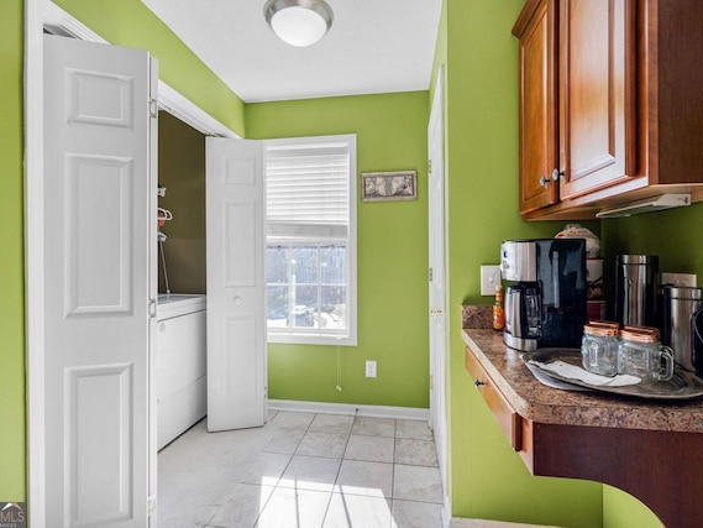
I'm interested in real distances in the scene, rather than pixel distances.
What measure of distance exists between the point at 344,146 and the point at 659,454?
263 cm

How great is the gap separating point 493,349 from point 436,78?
1.66 meters

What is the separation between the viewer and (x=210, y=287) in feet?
8.52

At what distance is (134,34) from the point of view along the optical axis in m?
1.83

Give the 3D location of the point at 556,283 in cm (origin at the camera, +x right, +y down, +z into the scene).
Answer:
(74, 7, 133)

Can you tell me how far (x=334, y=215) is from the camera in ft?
9.87

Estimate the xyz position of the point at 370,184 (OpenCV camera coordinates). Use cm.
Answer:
(14, -63, 289)

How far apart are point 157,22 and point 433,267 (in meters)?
2.18

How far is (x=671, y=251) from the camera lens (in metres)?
1.22

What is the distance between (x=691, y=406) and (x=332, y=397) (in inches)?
97.0

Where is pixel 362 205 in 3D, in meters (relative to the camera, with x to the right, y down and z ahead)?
(0.09, -0.47, 2.91)

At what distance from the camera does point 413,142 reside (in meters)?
2.86

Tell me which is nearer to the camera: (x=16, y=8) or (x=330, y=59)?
(x=16, y=8)

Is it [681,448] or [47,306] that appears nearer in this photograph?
[681,448]

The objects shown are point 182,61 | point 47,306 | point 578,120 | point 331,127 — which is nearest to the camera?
point 578,120

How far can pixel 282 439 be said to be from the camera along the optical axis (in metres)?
2.50

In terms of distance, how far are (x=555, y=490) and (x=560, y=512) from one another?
96mm

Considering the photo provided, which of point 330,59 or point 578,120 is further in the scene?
point 330,59

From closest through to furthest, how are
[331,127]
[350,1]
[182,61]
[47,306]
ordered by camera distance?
[47,306] → [350,1] → [182,61] → [331,127]

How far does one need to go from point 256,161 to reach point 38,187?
1458 millimetres

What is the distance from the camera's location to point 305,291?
308 cm

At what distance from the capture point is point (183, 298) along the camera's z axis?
2733 millimetres

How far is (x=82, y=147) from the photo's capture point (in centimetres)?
145
